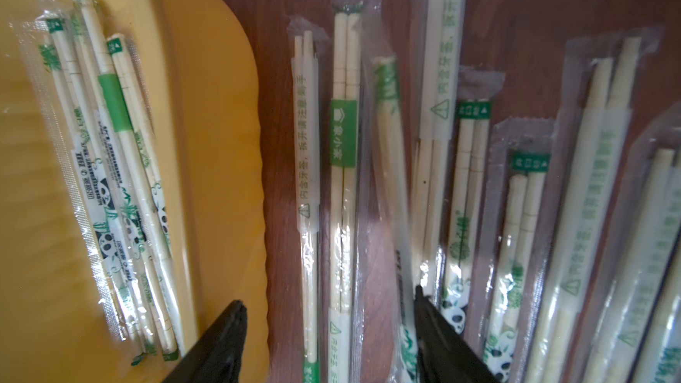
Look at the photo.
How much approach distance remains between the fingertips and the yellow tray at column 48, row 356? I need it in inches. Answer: 1.1 inches forward.
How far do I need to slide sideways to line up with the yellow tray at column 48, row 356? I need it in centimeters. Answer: It comes to 17.0 centimeters left.
